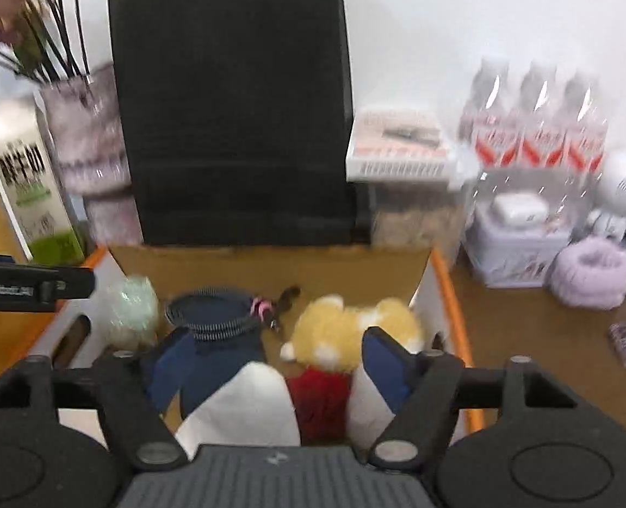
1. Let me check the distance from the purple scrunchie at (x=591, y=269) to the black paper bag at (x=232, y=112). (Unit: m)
0.397 metres
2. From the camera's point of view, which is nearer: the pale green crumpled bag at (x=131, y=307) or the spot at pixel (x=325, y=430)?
the spot at pixel (x=325, y=430)
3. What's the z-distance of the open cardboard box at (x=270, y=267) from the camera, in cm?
37.2 centimetres
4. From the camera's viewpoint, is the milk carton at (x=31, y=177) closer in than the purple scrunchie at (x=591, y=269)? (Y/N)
N
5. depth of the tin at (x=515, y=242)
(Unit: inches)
14.9 inches
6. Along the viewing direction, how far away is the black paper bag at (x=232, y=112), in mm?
377 millimetres
